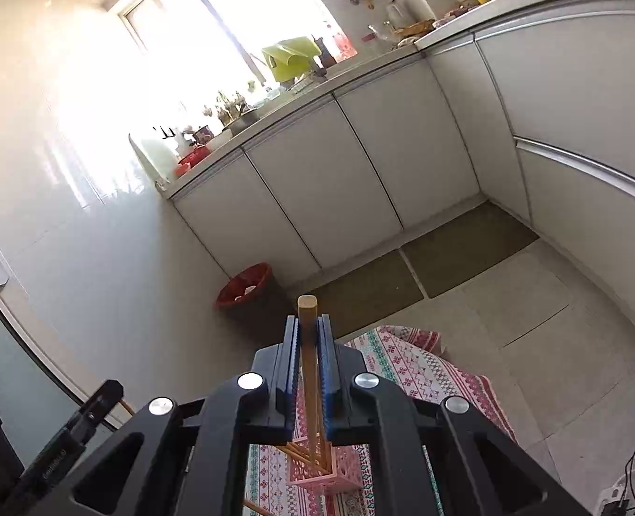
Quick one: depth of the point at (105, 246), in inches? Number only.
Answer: 28.4
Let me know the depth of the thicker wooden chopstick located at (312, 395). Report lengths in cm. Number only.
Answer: 13.0
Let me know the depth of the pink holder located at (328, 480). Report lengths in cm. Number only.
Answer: 29.9
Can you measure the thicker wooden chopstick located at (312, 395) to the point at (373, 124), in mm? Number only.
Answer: 1070
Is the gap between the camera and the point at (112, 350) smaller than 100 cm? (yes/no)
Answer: yes
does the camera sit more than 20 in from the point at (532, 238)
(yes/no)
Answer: yes
